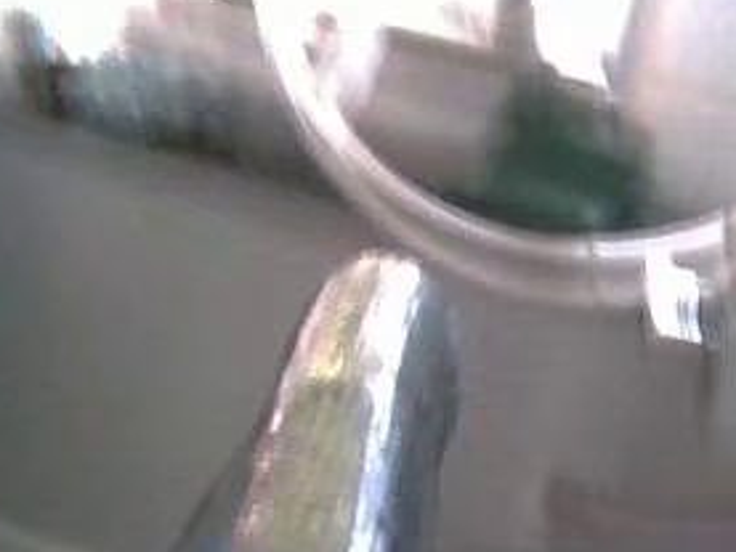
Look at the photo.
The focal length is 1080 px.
sensor-to-spot at 623,266 distance (cm) = 37.8
sensor-to-spot at 615,168 distance (cm) = 41.0
sensor-to-spot at 535,285 distance (cm) = 38.9
sensor-to-spot at 155,136 distance (cm) = 45.1
sensor-to-spot at 399,367 distance (cm) = 7.5
sensor-to-spot at 373,22 distance (cm) = 37.9
